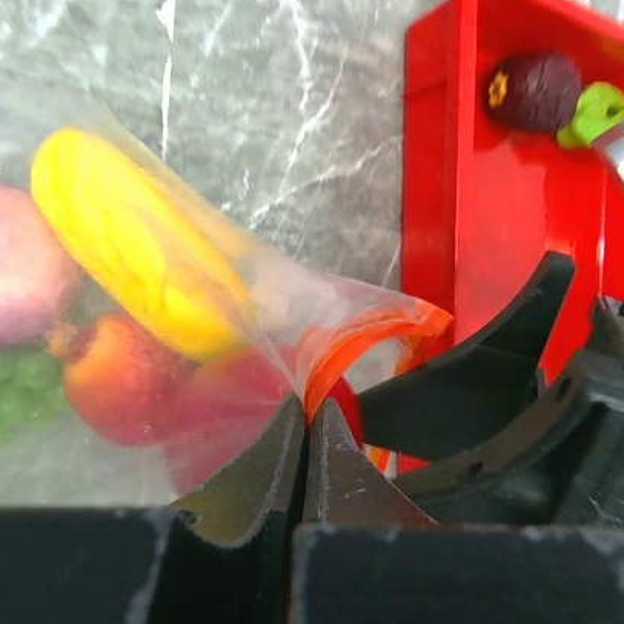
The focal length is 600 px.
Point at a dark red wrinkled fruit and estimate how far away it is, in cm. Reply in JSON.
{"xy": [534, 88], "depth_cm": 44.5}
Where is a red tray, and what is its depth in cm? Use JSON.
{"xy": [497, 195], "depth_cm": 50.1}
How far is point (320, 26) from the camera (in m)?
0.40
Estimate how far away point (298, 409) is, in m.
0.13
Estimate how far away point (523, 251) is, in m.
0.52
